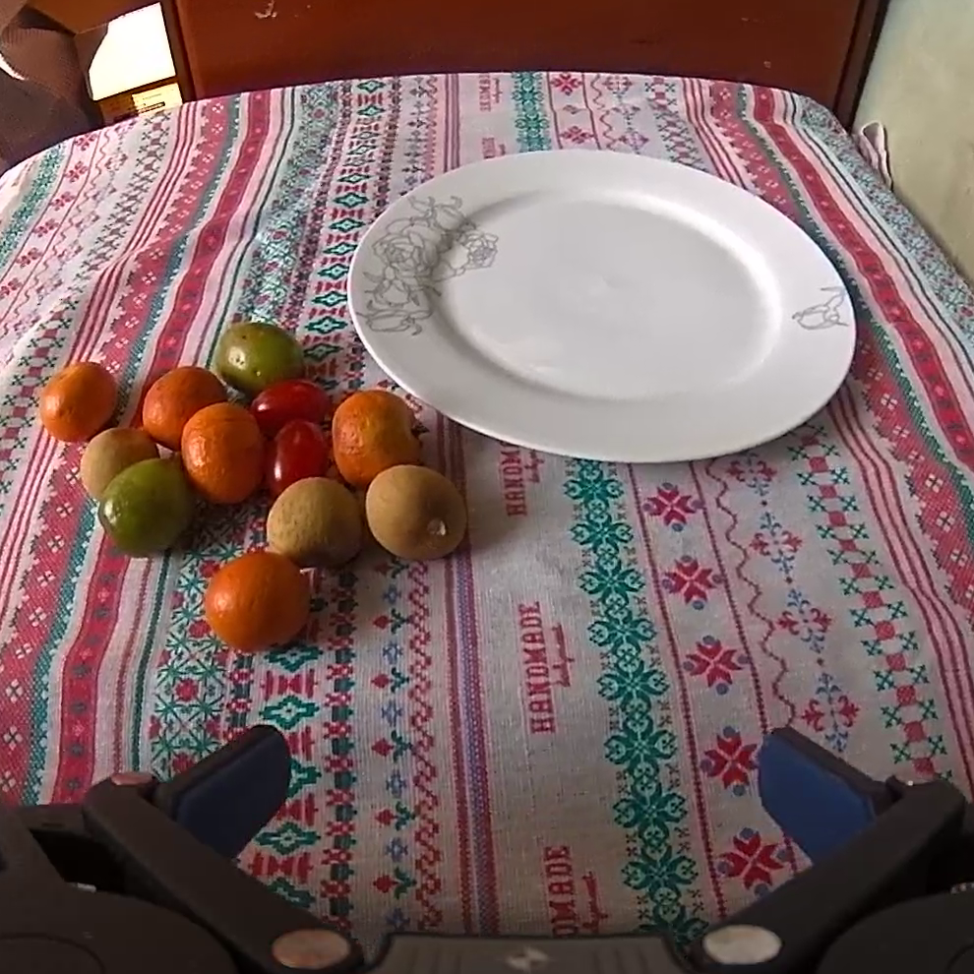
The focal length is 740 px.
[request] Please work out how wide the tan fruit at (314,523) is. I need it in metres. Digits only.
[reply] 0.028
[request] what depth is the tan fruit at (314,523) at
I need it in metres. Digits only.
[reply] 0.202
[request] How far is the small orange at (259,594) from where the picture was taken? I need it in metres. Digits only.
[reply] 0.186
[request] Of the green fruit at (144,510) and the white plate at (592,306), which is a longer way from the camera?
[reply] white plate
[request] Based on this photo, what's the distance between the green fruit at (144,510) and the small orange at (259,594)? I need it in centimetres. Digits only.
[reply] 5.4
